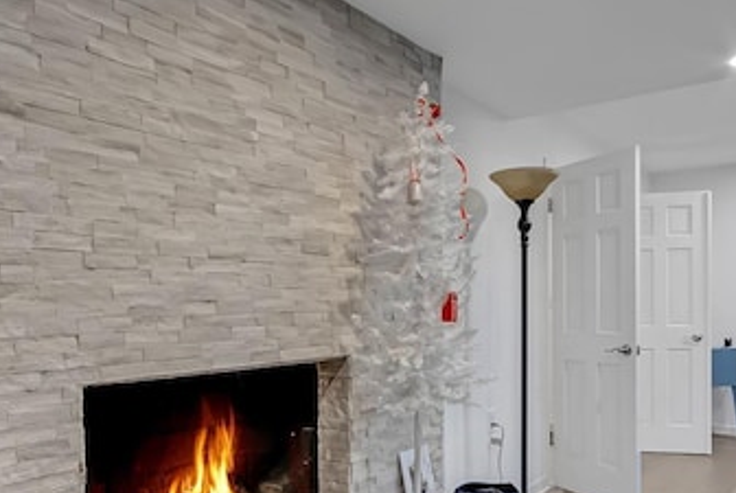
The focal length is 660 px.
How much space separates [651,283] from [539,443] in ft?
6.74

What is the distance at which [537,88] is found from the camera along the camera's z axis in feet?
11.5

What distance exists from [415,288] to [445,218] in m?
0.28

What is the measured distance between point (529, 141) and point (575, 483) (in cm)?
220

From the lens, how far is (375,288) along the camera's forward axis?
248 cm

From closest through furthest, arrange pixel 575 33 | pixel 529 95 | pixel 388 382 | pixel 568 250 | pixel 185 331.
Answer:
pixel 185 331, pixel 388 382, pixel 575 33, pixel 529 95, pixel 568 250

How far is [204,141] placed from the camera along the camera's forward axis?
1.94 meters

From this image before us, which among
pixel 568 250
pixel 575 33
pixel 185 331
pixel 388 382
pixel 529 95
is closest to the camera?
pixel 185 331

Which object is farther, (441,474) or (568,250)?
(568,250)

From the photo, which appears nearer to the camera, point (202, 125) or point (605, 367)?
point (202, 125)

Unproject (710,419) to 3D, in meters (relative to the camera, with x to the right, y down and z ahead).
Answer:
(2.83, 1.44, 5.43)

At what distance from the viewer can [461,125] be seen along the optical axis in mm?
3567

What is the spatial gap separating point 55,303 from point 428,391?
133 cm

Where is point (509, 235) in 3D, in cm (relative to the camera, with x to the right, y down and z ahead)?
(86, -5, 410)

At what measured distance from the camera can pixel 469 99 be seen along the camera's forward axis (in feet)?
12.0

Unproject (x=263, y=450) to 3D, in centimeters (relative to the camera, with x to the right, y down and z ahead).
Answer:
(-42, 82, 256)

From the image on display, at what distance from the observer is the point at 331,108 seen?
2.44m

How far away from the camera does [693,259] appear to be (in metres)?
5.51

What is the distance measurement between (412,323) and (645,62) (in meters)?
1.72

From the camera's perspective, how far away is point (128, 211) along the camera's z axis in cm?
172

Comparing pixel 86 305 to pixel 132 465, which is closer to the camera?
pixel 86 305

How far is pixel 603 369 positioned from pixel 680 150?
92.7 inches

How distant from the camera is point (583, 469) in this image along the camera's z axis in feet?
13.3
